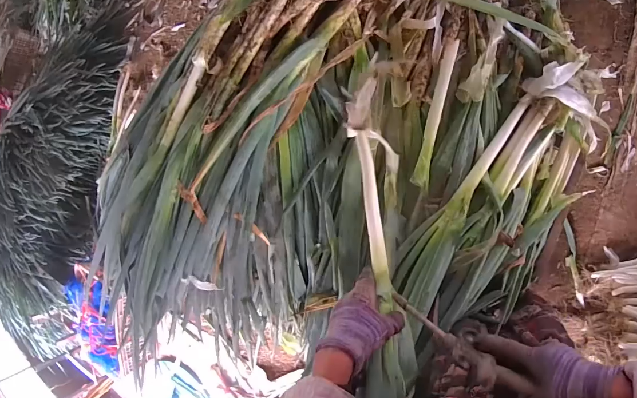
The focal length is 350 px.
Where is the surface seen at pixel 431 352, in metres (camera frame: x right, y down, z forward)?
(0.178, 0.256, 0.519)

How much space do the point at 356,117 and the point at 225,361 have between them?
1326 mm

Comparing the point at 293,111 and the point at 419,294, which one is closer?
the point at 419,294

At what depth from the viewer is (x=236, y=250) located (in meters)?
0.657

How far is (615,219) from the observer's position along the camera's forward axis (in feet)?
3.177

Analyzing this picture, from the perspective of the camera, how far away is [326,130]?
2.218 ft

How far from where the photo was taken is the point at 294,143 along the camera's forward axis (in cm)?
67.1

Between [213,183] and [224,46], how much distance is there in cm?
25.8

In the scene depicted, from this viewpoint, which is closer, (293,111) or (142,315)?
(293,111)

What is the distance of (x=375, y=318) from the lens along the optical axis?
15.01 inches

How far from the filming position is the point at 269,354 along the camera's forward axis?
1390 mm

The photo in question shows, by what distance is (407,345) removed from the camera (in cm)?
43.2

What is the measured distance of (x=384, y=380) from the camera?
37.9cm

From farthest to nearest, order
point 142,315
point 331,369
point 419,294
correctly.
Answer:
point 142,315 → point 419,294 → point 331,369

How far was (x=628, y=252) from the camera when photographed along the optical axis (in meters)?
0.929

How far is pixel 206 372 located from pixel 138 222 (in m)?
1.124

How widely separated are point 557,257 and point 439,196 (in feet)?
2.691

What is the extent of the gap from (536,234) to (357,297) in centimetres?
48.0

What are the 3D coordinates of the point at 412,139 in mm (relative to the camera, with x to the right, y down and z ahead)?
(175, -113, 641)

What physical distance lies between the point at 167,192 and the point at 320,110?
0.338 meters

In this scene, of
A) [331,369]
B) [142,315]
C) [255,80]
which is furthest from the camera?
[142,315]

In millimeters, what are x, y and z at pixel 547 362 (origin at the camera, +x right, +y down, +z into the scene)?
(228, 175, 279)

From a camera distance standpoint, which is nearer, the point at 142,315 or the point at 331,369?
the point at 331,369
